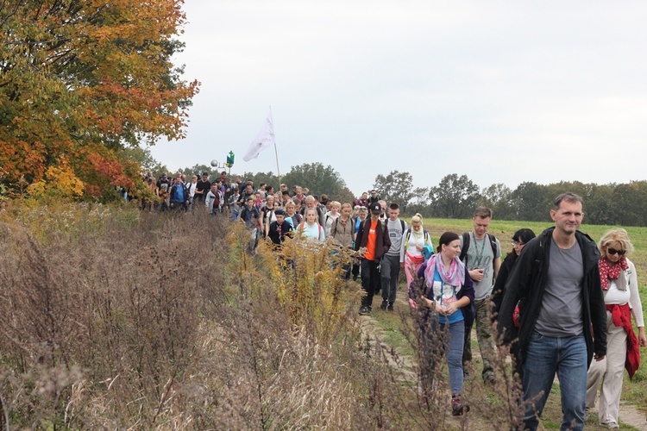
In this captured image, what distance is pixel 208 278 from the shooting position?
27.5 ft

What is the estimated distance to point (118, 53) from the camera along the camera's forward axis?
18.8 meters

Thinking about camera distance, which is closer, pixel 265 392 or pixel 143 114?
pixel 265 392

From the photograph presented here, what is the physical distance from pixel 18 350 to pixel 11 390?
0.89 feet

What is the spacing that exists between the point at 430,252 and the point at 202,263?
16.3 ft

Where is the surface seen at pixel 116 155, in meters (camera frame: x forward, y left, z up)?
(20.58, 5.76, 1.67)

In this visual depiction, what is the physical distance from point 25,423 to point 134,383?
82cm

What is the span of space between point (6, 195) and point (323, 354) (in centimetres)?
1242

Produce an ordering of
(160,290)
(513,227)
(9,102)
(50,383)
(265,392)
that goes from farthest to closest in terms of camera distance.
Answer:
1. (513,227)
2. (9,102)
3. (160,290)
4. (265,392)
5. (50,383)

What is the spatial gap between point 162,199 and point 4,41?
742 centimetres

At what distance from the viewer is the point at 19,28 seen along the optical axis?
16312mm

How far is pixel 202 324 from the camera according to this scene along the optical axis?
24.7 ft

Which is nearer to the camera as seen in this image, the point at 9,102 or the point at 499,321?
the point at 499,321

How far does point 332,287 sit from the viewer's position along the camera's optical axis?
8500mm

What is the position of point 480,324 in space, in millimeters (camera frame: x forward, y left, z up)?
(8789, -1866, -1300)

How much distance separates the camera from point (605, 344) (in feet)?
18.0

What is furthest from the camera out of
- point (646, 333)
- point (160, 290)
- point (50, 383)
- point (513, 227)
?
point (513, 227)

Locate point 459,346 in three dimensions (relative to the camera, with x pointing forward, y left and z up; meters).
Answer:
(7.17, -1.32, -1.28)

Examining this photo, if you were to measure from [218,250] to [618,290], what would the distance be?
29.7 feet

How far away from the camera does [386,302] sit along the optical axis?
13.9 meters

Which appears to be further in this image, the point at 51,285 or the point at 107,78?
the point at 107,78

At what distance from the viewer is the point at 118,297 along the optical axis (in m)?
6.23

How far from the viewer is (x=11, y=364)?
215 inches
